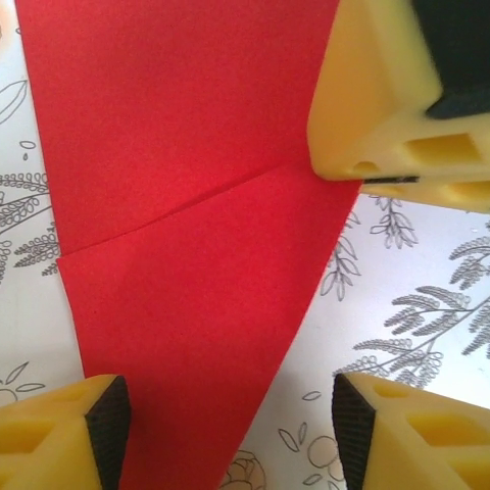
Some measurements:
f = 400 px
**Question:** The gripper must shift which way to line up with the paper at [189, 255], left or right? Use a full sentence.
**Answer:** The lateral correction needed for the paper at [189, 255] is to the left.

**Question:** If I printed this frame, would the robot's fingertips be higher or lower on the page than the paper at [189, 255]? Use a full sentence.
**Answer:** The robot's fingertips are lower in the frame.

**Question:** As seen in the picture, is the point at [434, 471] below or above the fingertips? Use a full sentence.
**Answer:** The point at [434, 471] appears below the fingertips in the picture.

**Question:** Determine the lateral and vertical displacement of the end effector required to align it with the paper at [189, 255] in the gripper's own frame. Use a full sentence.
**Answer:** The sideways and vertical offset from the gripper's axis to the paper at [189, 255] is 11 mm left and 20 mm up.

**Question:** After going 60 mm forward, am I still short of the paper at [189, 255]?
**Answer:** No

